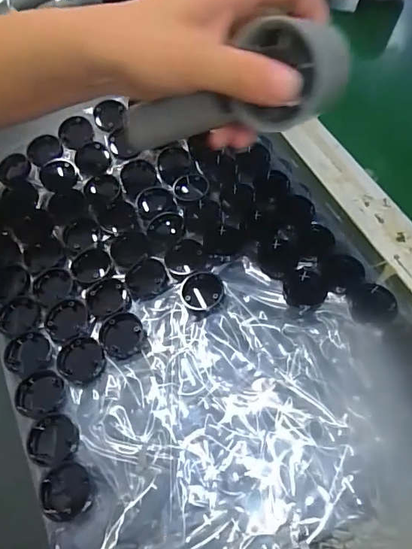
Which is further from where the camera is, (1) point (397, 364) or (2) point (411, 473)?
(1) point (397, 364)

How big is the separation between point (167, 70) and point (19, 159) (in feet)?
0.627

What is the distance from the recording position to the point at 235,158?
362 mm

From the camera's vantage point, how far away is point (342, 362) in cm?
27.3

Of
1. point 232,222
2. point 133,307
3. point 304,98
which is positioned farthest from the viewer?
point 232,222

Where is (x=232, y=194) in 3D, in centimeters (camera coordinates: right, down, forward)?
(2.2, -6.6, 34.7)

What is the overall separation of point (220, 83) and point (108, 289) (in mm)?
163

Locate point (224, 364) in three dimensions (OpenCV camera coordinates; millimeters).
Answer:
(13, 58, 280)

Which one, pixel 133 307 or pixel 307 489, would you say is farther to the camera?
pixel 133 307

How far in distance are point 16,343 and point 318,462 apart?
0.689 ft

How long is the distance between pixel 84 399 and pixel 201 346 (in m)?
0.082

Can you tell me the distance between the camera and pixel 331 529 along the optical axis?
0.747 ft

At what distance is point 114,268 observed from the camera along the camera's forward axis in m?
0.326

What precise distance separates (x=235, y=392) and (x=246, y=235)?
11.8 cm

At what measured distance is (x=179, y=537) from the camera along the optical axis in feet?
0.767

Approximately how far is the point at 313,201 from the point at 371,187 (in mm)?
54

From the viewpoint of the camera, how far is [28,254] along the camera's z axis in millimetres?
338

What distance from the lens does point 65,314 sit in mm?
306

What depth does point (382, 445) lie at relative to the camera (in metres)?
0.244

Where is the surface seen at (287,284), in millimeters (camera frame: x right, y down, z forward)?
(58, 7, 300)

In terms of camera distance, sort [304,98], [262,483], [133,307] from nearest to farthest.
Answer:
[304,98] < [262,483] < [133,307]

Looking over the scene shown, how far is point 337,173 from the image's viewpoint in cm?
35.5

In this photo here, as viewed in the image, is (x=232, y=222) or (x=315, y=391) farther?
(x=232, y=222)
